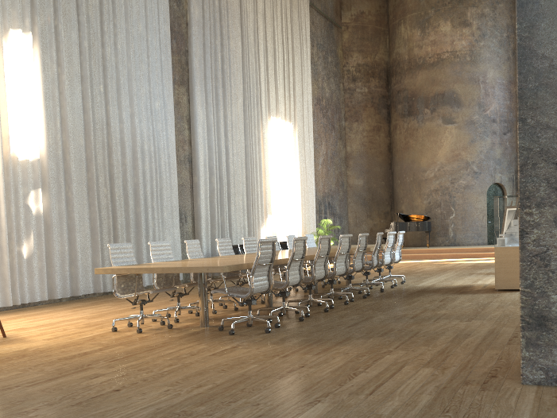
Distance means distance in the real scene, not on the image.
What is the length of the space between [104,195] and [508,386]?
10.3 metres

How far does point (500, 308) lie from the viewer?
878cm

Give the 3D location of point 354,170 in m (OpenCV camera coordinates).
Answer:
(3.00, -1.49, 27.50)

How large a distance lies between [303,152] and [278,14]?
13.8ft

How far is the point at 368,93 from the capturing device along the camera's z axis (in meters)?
27.8

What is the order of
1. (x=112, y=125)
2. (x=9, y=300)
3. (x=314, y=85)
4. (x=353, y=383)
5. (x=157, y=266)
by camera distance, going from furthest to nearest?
1. (x=314, y=85)
2. (x=112, y=125)
3. (x=9, y=300)
4. (x=157, y=266)
5. (x=353, y=383)

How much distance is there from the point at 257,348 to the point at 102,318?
3783mm

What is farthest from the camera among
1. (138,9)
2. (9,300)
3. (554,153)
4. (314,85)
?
(314,85)

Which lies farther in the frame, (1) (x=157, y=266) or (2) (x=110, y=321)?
(2) (x=110, y=321)

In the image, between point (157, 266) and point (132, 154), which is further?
point (132, 154)

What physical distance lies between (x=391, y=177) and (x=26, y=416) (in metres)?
24.9

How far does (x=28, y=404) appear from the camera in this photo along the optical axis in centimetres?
469

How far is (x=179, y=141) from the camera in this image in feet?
53.6

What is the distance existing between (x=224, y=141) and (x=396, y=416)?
14.5 metres

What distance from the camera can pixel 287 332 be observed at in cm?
748

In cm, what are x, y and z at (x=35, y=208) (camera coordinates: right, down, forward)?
(-397, 2, 1178)

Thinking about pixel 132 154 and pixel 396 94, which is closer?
pixel 132 154

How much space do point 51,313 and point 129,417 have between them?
6799 millimetres

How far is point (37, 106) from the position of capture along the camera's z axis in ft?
39.7

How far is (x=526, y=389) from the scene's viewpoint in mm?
4391

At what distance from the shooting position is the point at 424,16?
86.0ft

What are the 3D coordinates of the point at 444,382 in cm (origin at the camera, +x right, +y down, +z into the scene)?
(116, 121, 472)

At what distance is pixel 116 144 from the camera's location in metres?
13.9
